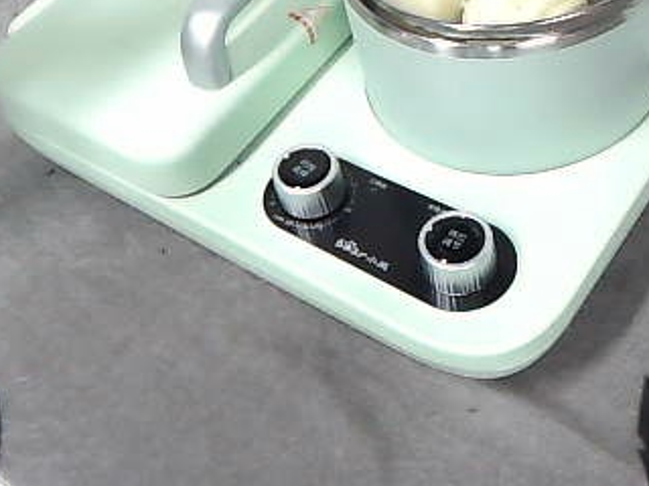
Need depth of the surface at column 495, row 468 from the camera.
Around 41.6 cm.
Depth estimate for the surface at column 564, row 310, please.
Around 39.7 cm.
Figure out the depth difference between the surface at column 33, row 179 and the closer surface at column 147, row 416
Around 11.8 cm.
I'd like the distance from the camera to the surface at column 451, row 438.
Around 42.8 cm.
